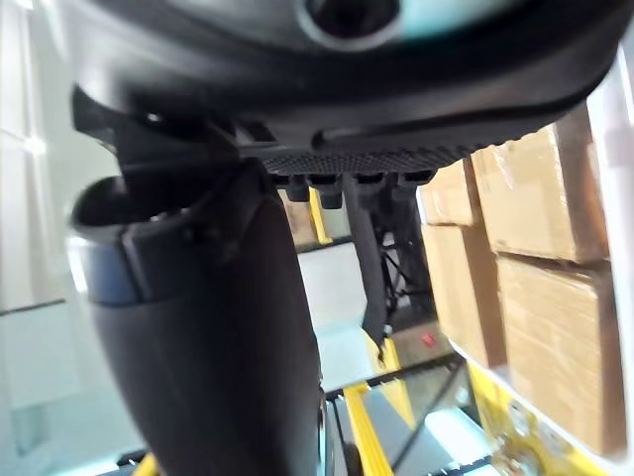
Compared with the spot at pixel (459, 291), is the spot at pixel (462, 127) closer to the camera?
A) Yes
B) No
A) Yes
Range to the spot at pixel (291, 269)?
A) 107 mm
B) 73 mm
B) 73 mm
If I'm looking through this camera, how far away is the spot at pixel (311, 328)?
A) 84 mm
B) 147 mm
A) 84 mm
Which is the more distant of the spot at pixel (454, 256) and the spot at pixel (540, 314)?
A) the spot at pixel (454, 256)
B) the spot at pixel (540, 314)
A) the spot at pixel (454, 256)
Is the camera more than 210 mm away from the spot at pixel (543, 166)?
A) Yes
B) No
A) Yes
